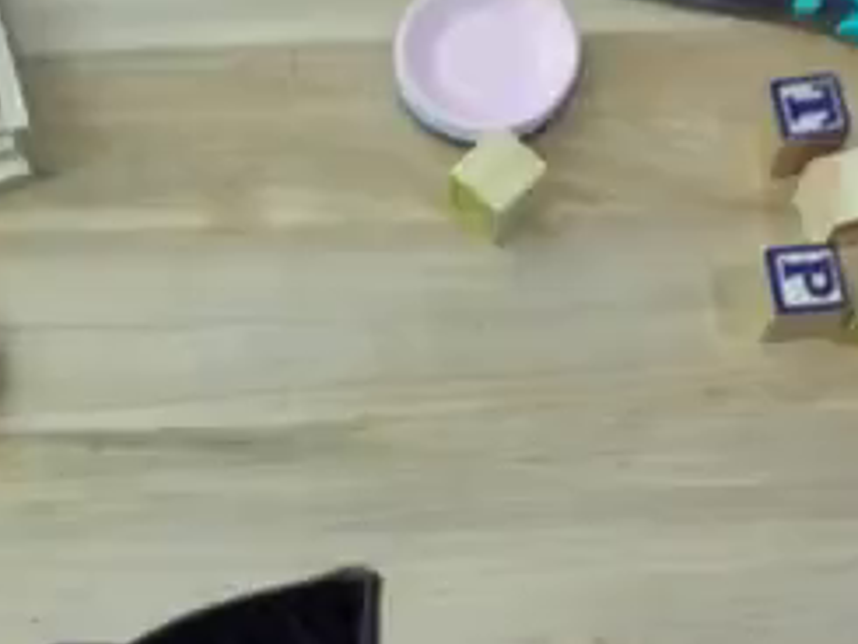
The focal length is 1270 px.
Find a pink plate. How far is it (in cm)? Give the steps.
Position in the image: (488, 40)
Edge pixels: (397, 56), (579, 56)
Size in the image = 579 − 397 = 182 px
Actual size ≈ 7.9 cm
Distance from the camera = focal length × actual size ÷ size in the image = 1270 × 7.9 ÷ 182 = 55.1 cm
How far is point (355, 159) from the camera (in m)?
0.561
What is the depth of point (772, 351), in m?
0.530
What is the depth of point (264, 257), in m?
0.549
